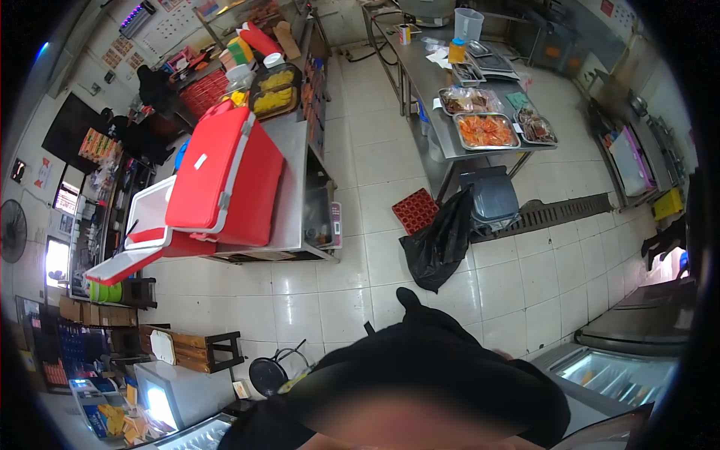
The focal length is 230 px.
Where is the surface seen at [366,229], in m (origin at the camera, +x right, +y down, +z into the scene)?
(0.115, 0.017, 1.733)

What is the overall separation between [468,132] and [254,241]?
103.6 cm

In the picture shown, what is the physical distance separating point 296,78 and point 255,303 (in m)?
1.735

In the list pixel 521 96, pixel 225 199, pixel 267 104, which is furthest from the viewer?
pixel 267 104

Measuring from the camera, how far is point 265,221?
0.963 metres

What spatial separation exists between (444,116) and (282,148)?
82.2 cm

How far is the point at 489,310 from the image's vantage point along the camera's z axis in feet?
4.520

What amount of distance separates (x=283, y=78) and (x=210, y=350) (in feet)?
6.656

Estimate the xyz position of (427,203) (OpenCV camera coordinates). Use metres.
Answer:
(0.540, -0.167, 1.590)

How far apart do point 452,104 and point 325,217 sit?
98.9 cm

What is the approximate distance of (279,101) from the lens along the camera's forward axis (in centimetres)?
117.2

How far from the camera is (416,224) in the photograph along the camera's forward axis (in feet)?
5.142

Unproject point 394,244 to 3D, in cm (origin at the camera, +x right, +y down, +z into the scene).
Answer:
(31.4, 12.9, 167.4)

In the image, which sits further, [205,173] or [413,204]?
[413,204]

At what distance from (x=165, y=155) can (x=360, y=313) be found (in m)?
3.289

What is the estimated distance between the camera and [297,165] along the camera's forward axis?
1066 mm

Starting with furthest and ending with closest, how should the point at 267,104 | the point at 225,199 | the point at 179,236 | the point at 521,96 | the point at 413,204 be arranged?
the point at 413,204
the point at 267,104
the point at 521,96
the point at 179,236
the point at 225,199

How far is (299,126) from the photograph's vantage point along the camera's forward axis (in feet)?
3.716

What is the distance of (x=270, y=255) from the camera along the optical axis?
1.554 metres

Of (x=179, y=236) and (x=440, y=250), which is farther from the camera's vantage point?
(x=440, y=250)

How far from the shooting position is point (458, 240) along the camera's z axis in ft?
4.162

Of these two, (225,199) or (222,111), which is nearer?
(225,199)

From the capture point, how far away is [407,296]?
4.976 feet
